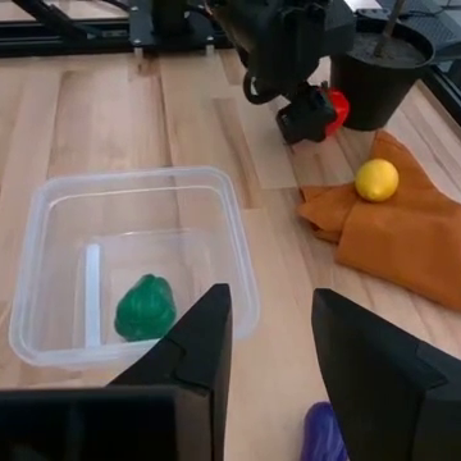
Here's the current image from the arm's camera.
[request] If the robot turned its wrist camera as little as possible so that the green pepper at pixel column 146, row 309 ended up dead centre, would it turn right or left?
[reply] left
[request] If the gripper shifted slightly right, as seen from its camera, would its distance to the lemon become smaller or larger?
[reply] smaller
[request] Sweeping the green pepper at pixel column 146, row 309 farther from the lemon: fingers go on which side of the green pepper at pixel column 146, row 309, right or left, in the camera view?
[reply] right
[request] Should the operator aim the camera further right or left to push the orange cloth at pixel column 411, row 238 out of the frame sooner?
[reply] left
